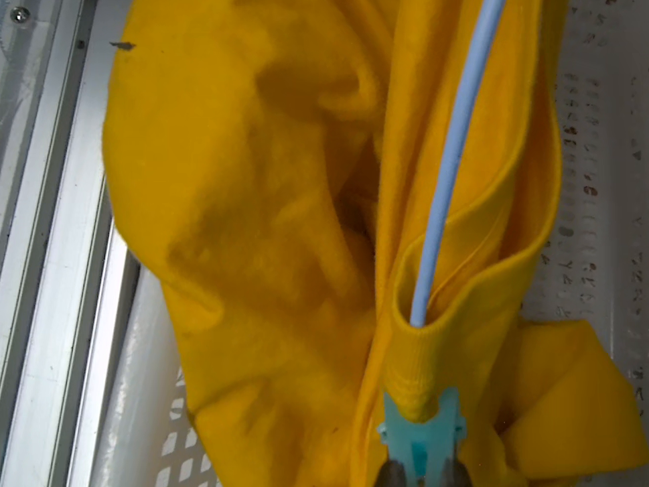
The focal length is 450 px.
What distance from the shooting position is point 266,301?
16.1 cm

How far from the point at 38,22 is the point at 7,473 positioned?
0.231m

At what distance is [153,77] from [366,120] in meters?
0.076

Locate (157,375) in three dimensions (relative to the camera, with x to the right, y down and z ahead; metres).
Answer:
(-0.050, 0.039, 0.161)

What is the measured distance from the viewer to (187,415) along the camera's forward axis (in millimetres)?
165

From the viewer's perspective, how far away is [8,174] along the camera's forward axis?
0.290 meters

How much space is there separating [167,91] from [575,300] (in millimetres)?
234

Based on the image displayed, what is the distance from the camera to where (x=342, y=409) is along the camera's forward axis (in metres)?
0.177

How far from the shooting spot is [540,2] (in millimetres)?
91

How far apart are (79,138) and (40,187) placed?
1.24 inches

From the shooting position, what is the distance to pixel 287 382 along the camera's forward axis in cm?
16.7

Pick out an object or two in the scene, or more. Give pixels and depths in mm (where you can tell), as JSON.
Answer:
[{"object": "yellow collar", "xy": [413, 368]}, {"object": "teal clothespin", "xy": [422, 444], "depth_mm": 91}]

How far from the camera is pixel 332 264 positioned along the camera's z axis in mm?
176

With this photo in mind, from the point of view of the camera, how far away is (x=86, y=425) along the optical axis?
0.865ft

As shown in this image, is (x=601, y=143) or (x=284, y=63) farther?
(x=601, y=143)

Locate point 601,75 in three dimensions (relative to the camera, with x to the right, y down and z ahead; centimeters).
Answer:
(19.2, -11.0, 27.7)

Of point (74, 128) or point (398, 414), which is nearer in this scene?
point (398, 414)

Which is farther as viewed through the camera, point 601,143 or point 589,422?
point 601,143
